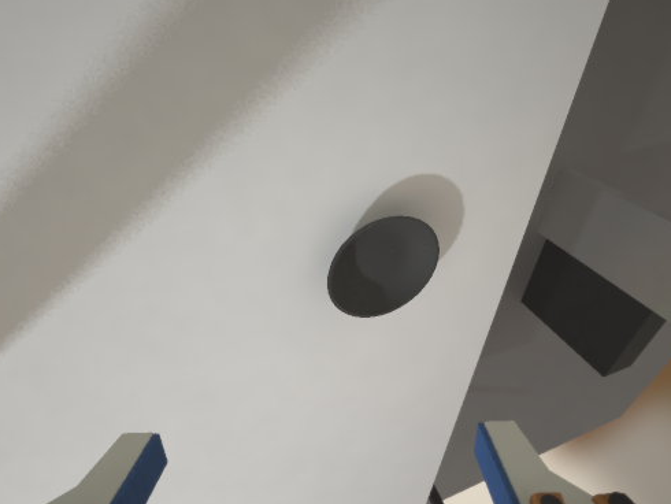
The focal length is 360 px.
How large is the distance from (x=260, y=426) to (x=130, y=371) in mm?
168

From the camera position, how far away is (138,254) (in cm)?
25.7

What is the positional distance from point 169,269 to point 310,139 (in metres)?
0.137

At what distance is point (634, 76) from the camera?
1510 mm

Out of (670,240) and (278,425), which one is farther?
(670,240)

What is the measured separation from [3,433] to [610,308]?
6.722ft

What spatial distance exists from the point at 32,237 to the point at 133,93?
0.353 feet

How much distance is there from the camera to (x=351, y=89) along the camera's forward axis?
244 mm

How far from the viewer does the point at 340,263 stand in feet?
1.019

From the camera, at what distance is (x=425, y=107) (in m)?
0.267

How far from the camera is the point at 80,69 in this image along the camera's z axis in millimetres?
196

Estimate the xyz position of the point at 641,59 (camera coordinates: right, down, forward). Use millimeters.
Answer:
(1256, -784, 1475)

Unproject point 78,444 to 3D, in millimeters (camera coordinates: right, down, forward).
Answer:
(-231, 175, 334)

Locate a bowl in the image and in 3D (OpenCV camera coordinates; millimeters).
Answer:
(382, 266), at (44, 14, 334)

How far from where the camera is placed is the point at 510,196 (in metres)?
0.345

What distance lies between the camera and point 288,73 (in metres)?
0.227
